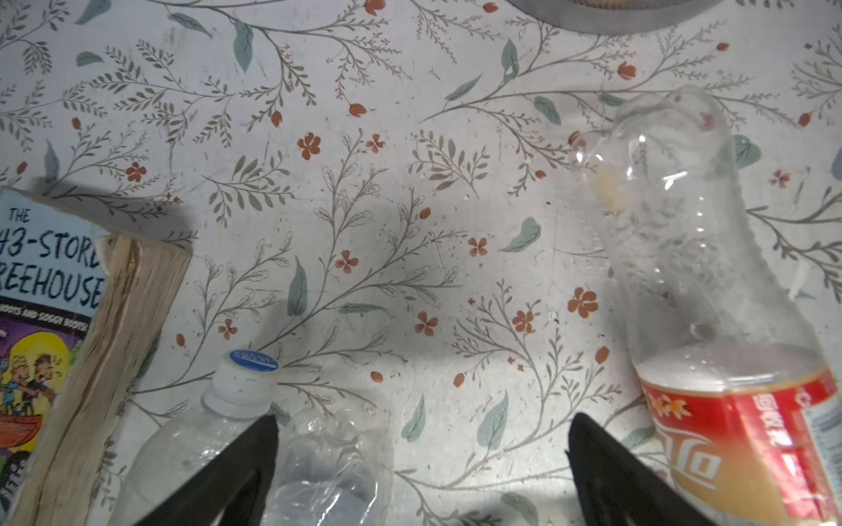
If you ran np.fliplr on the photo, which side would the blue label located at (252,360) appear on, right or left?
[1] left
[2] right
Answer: [2]
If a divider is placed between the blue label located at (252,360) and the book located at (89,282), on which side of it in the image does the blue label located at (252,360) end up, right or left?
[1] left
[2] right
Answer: [2]
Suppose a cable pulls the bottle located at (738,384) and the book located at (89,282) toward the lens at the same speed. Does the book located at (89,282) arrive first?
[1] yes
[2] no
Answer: [2]
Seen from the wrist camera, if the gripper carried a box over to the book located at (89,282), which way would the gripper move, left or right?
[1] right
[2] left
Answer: [2]
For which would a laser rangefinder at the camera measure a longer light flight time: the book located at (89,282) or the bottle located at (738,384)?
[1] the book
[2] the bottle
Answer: [1]
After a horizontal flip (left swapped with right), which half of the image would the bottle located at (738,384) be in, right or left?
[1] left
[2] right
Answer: [1]
